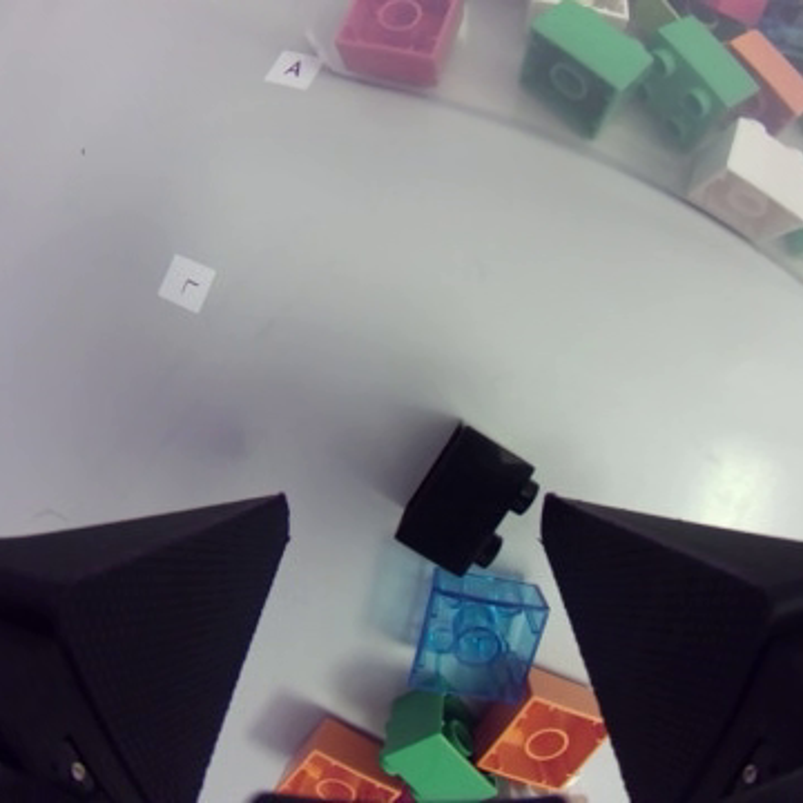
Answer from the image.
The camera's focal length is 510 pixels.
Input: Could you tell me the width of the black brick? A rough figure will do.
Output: 2 centimetres.
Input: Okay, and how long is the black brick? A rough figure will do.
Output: 3 centimetres.
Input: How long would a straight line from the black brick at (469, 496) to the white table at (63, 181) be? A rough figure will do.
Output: 19 centimetres.
